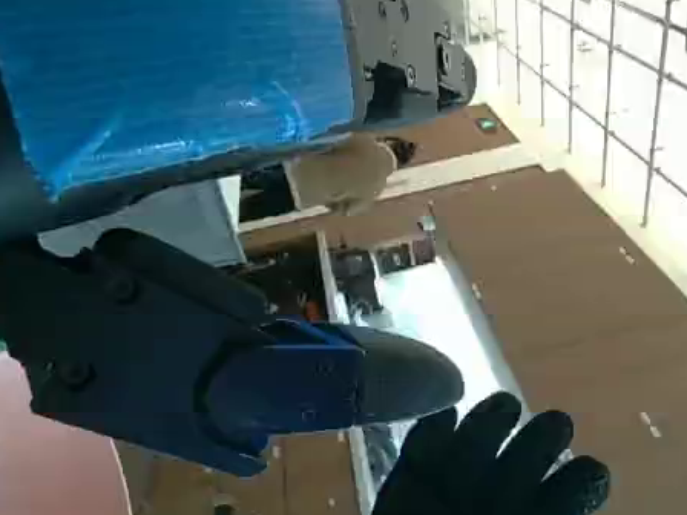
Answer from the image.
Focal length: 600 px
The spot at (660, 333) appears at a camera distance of 2.5 m.
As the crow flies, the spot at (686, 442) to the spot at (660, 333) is 0.6 m.
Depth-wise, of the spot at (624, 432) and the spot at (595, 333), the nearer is the spot at (624, 432).
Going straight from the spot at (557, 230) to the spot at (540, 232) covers 0.1 m.
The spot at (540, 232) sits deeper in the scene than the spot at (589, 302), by 0.5 m.
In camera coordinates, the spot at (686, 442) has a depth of 2.0 m.
